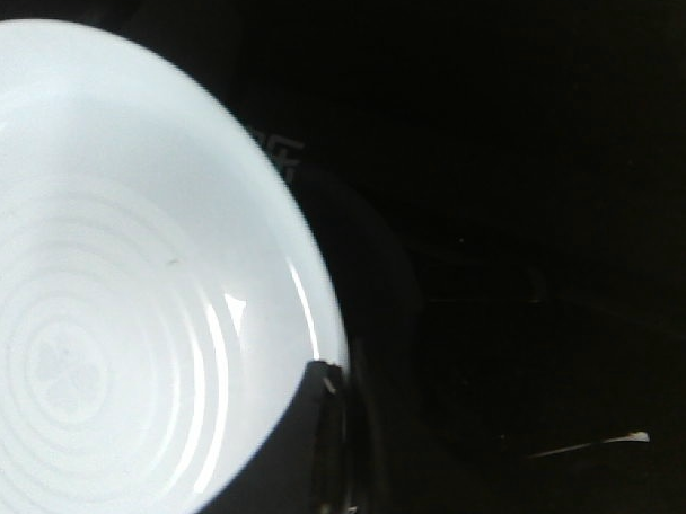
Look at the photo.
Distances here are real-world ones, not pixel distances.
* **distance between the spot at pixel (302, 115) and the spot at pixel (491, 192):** 0.067 metres
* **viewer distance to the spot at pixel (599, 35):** 0.170 metres
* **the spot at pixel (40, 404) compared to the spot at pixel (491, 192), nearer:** The spot at pixel (40, 404)
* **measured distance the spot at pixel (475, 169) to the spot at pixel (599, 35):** 0.054 metres
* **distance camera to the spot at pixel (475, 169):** 0.176 metres
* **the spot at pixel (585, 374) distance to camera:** 0.165 metres
